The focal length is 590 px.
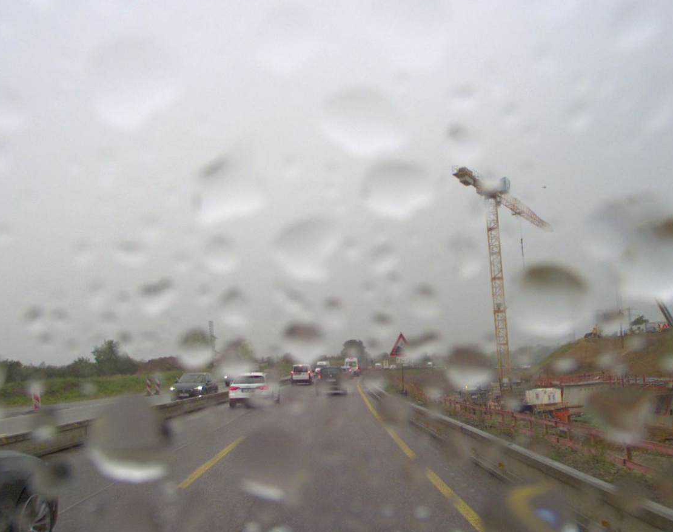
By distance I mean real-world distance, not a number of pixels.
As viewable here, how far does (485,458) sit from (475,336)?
18441mm

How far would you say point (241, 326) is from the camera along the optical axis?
74.0ft

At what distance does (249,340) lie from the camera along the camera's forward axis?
2259 cm

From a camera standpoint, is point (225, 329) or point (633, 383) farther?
point (633, 383)

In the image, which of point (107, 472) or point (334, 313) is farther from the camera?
point (334, 313)

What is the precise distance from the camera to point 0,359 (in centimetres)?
2404

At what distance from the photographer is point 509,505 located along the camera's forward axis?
6096 millimetres

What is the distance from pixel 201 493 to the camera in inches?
267

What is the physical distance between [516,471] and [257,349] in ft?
55.3

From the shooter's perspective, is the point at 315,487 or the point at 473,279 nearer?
the point at 315,487

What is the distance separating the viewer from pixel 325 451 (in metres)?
10.3

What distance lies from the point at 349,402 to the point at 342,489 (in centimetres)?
1930

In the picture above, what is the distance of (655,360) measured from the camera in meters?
76.5

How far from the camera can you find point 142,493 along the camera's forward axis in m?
6.83

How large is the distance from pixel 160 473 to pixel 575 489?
5.72 m

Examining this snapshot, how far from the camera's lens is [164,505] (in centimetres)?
632

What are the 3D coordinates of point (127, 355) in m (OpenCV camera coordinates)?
(-14.82, 6.21, 40.23)

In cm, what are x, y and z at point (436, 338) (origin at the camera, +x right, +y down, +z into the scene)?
(443, 333, 2667)

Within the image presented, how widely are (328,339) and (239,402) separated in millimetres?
5896

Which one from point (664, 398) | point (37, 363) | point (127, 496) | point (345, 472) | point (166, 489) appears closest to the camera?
point (127, 496)

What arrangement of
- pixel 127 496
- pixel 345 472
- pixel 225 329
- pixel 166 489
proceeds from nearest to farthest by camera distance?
pixel 127 496
pixel 166 489
pixel 345 472
pixel 225 329

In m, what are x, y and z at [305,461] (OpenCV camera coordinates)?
(-0.54, 3.15, 9.20)

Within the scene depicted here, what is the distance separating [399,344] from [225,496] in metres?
20.7
